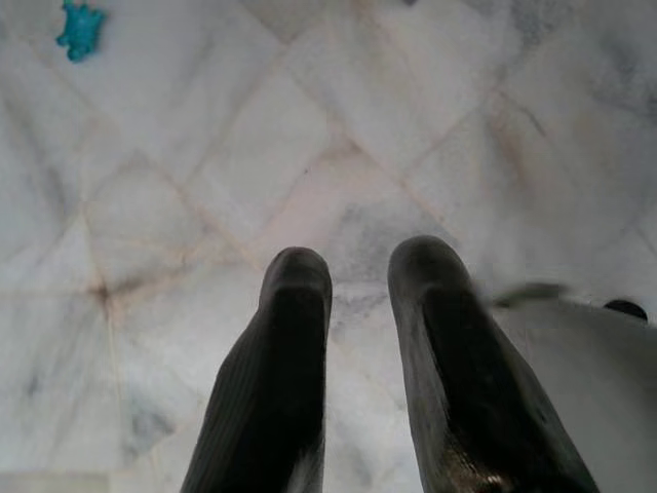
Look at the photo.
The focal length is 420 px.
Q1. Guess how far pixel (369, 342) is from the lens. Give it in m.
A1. 0.685 m

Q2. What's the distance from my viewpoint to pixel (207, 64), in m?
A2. 0.689 m

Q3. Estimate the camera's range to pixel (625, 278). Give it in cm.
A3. 62.2 cm

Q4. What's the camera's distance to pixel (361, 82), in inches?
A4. 25.8 in

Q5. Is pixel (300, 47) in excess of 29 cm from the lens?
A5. Yes

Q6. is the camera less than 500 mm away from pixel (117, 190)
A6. No

